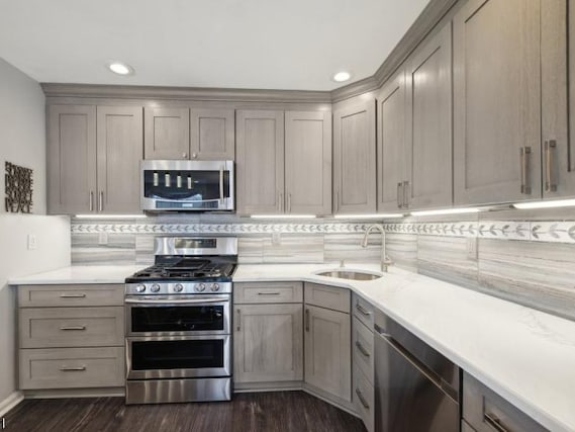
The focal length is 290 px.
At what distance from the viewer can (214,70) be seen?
205cm

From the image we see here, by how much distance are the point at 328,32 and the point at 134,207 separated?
188 cm

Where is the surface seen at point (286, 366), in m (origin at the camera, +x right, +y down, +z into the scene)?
(-0.01, 1.10, 2.12)

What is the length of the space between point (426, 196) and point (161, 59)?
1.87 meters

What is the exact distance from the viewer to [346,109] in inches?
92.8

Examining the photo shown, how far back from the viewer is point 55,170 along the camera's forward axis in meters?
2.23

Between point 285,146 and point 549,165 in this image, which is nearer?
point 549,165

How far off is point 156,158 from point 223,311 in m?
1.33

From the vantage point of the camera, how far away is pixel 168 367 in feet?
6.53

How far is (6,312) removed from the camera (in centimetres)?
188

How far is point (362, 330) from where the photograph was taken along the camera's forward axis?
68.8 inches

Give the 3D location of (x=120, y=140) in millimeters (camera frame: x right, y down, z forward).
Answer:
(-1355, -614, 2278)

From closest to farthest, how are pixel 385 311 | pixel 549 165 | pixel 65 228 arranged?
1. pixel 549 165
2. pixel 385 311
3. pixel 65 228

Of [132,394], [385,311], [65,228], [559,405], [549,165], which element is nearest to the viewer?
[559,405]

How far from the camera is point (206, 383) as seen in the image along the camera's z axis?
6.60 ft

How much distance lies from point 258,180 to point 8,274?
188 centimetres

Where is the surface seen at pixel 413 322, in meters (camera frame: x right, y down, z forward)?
(0.50, 0.42, 1.17)

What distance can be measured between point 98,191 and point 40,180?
42cm

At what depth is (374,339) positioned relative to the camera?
1.57 meters

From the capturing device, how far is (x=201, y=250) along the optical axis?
8.39ft

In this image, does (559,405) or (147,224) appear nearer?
(559,405)

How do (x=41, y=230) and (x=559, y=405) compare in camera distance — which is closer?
(x=559, y=405)

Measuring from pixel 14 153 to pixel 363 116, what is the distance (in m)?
2.53
